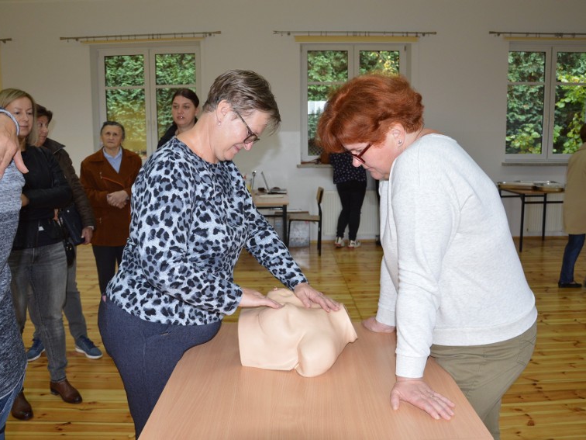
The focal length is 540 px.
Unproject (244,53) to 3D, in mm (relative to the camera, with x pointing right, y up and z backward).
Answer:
(-672, 2309, -7431)

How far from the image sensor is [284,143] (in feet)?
25.1

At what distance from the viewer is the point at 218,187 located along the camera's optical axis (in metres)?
1.52

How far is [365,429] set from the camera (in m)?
1.10

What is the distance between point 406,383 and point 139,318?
72cm

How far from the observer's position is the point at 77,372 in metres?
3.25

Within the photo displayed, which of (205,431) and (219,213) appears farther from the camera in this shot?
(219,213)

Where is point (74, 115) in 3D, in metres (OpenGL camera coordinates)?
(-3.10, 1.49, -7.61)

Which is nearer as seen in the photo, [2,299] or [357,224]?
[2,299]

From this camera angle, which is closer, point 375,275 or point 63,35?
point 375,275

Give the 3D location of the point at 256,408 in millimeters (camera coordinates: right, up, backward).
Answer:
(-82, -420, -1195)

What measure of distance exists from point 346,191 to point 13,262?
4.94 meters

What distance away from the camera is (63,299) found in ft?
9.29

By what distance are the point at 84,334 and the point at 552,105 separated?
7.28 metres

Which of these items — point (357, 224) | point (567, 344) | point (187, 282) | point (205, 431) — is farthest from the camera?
point (357, 224)

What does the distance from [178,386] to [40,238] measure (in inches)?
68.4

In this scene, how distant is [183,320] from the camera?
147cm

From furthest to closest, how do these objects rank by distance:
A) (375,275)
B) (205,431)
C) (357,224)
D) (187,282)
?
(357,224), (375,275), (187,282), (205,431)

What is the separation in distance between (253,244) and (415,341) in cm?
72

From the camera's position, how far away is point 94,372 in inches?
128

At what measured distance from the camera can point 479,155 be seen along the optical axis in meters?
7.77

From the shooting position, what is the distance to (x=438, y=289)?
4.00ft

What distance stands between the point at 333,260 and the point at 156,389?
500 centimetres
